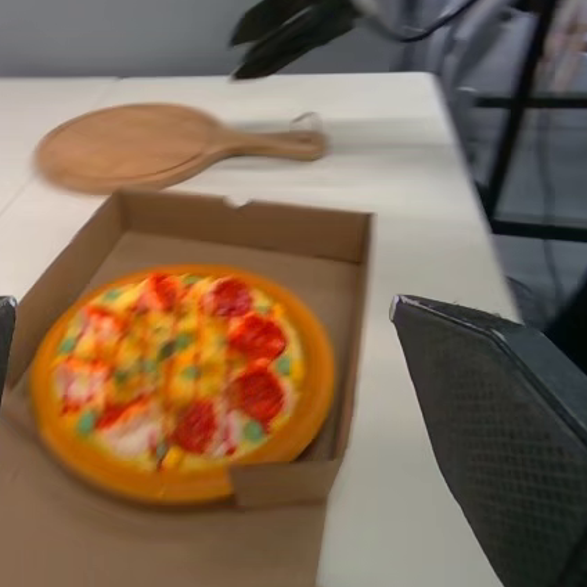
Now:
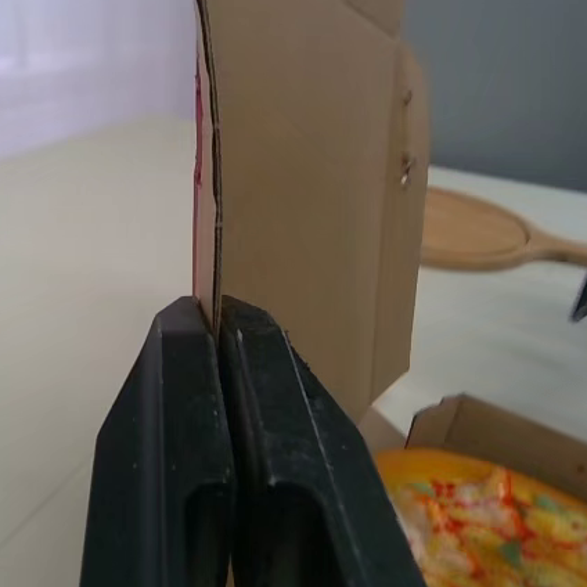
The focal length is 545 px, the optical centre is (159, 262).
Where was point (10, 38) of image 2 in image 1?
out of view
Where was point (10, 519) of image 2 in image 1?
out of view
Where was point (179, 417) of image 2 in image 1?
on the gripper
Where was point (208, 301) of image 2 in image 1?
on the gripper
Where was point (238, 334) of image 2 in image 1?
on the gripper
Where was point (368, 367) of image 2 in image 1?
out of view
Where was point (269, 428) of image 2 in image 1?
on the gripper
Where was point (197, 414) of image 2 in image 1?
on the gripper
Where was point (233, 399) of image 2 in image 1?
on the gripper
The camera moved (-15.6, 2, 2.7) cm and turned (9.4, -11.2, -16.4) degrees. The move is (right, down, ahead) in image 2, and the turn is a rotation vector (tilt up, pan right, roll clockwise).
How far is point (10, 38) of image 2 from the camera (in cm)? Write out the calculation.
In image 1: out of view, so can't triangulate
Depth by eye ≈ 84.9 cm
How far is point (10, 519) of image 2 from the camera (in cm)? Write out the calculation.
In image 1: out of view, so can't triangulate
Depth by eye ≈ 23.9 cm
